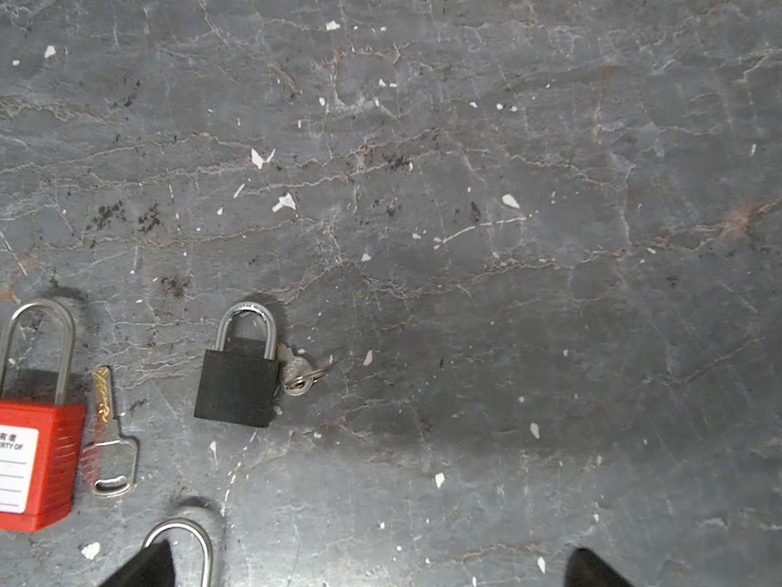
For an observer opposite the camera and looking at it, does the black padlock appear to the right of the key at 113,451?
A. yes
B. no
B

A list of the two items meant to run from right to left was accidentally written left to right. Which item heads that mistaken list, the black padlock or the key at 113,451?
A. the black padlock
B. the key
B

